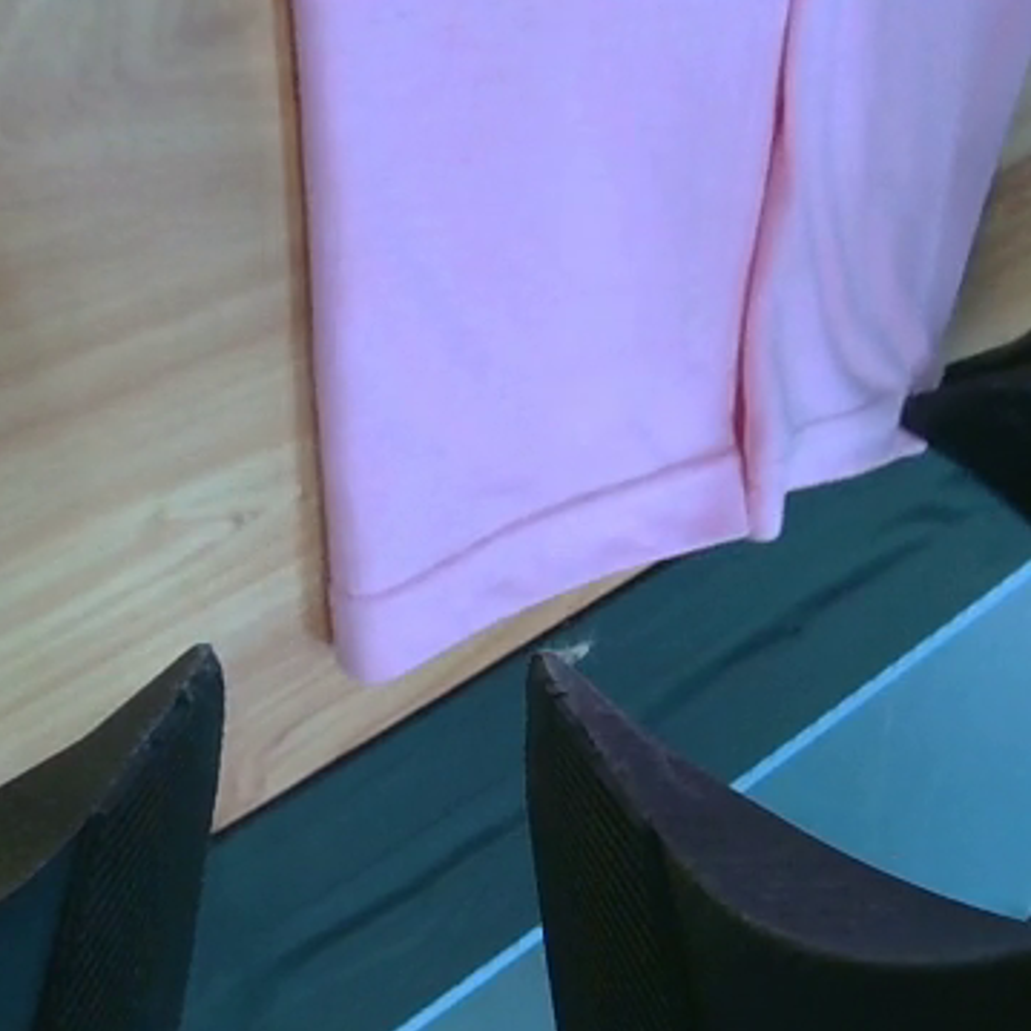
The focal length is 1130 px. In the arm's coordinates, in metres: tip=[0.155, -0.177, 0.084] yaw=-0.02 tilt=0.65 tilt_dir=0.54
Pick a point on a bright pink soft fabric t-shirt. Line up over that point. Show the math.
Bright pink soft fabric t-shirt: at (661, 96)
Where the gripper would land: (138, 447)
Offset right in the picture ≈ 0.123 m
Offset up in the picture ≈ 0.050 m
Picture right, in the arm's axes = (cos(yaw), sin(yaw)) = (cos(-0.02), sin(-0.02)) = (1.000, -0.020)
Picture up, in the arm's axes = (-sin(yaw), cos(yaw)) = (0.020, 1.000)
Move = offset right · picture right + offset up · picture up = 0.123 · (1.000, -0.020) + 0.050 · (0.020, 1.000) = (0.124, 0.048) m
Target = tip + move = (0.155, -0.177) + (0.124, 0.048) = (0.279, -0.129) m
Length of the move = √(0.124² + 0.048²) = 0.133 m
Already lined up (within 0.02 m)? 0.133 ≥ 0.02, so no
